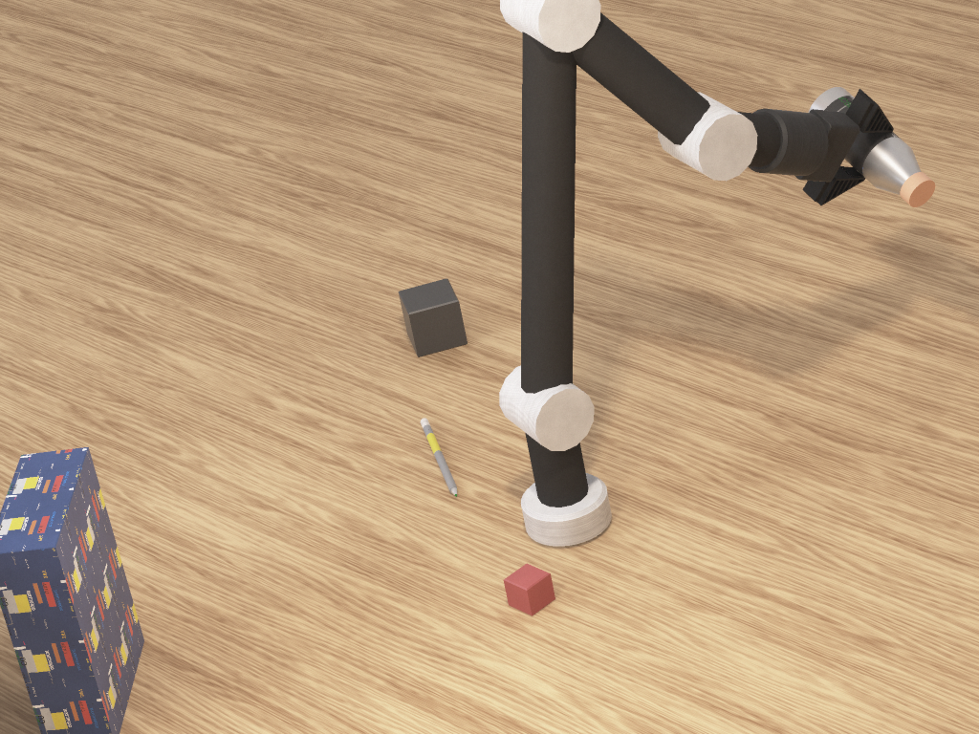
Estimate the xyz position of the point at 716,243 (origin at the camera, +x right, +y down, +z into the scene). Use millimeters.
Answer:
(240, -131, 3041)

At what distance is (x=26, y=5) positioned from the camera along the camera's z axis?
13.022ft

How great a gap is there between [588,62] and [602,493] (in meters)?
0.41

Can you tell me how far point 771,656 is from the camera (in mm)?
2409

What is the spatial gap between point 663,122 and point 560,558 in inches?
16.22

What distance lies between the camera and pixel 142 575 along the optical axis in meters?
2.68

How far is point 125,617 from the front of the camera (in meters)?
2.54

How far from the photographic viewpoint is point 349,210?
3.26 meters

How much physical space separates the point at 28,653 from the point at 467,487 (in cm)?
49.1

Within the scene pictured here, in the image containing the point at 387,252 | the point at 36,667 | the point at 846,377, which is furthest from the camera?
the point at 387,252

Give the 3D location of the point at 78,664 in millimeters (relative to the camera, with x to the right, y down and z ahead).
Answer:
(-345, 250, 2414)

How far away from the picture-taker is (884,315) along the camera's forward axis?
2853 mm

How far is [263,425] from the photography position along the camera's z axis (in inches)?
113.35

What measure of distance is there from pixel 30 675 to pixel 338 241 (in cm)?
89.8

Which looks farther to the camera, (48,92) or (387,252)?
(48,92)

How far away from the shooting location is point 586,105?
3.38 m
